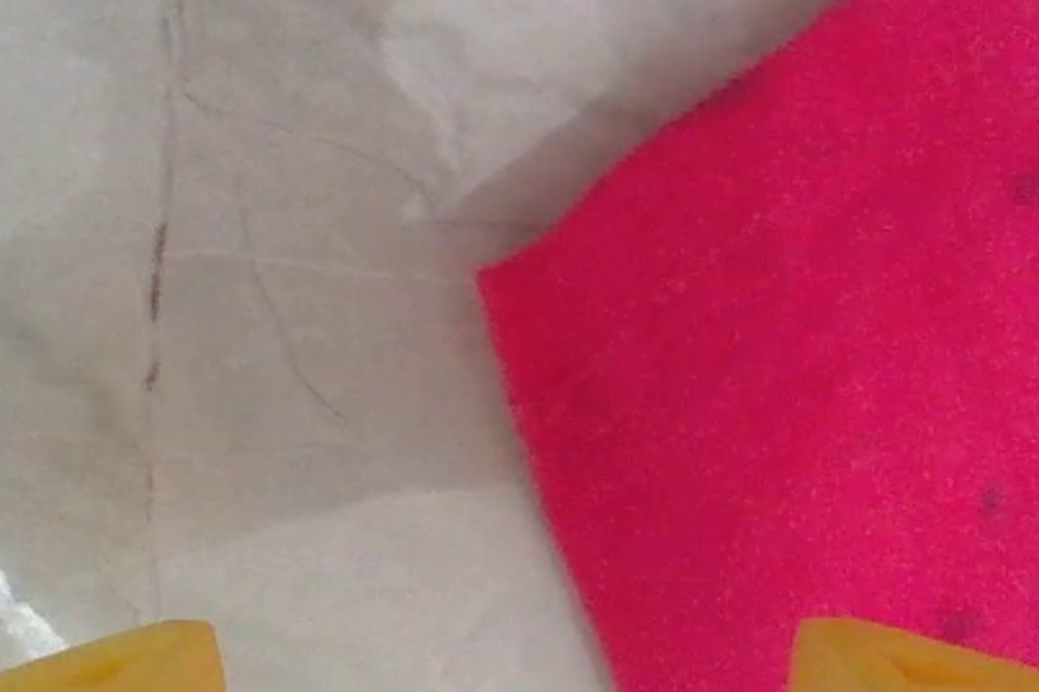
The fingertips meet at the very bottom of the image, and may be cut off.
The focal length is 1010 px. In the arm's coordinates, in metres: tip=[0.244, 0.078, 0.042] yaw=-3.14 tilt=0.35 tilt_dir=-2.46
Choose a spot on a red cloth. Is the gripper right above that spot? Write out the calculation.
Red cloth: pixel (937, 338)
Going straight down, the gripper lands at: (440, 544)
Error right in the picture ≈ 0.062 m
Error up in the picture ≈ 0.021 m
Picture right, in the arm's axes = (cos(yaw), sin(yaw)) = (cos(-3.14), sin(-3.14)) = (-1.000, -0.002)
Picture up, in the arm's axes = (-sin(yaw), cos(yaw)) = (0.002, -1.000)
Move = error right × picture right + error up × picture up = 0.062 × (-1.000, -0.002) + 0.021 × (0.002, -1.000) = (-0.062, -0.021) m
New position = tip + move = (0.244, 0.078) + (-0.062, -0.021) = (0.182, 0.057) m
Distance to move = √((-0.062)² + (-0.021)²) = 0.065 m
Lined up (within 0.02 m)? 0.065 ≥ 0.02, so no
